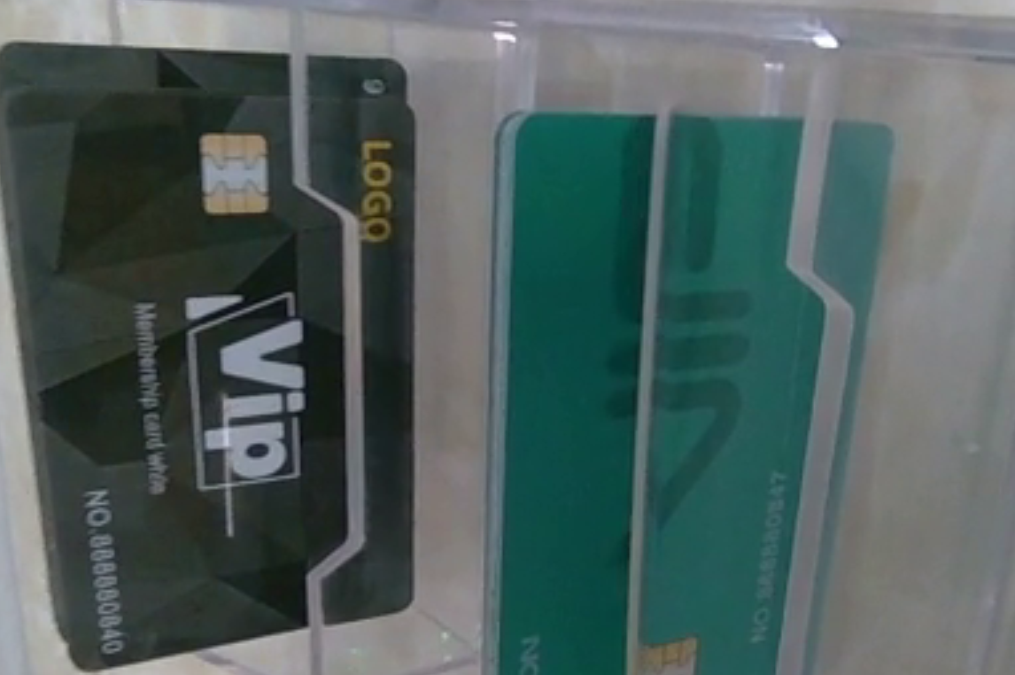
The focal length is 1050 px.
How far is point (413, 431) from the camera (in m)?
0.171
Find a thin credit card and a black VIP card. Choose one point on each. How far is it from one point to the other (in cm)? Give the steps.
Thin credit card: at (763, 328), depth ≈ 13.1 cm
Black VIP card: at (213, 309), depth ≈ 14.9 cm
Gap across the image ≈ 7.6 cm
Depth gap = 14.9 − 13.1 = 1.8 cm
Straight-line distance = √(gap across the image² + depth gap²) = √(7.6² + 1.8²) = 7.8 cm
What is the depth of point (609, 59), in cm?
16.4
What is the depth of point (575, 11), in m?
0.165
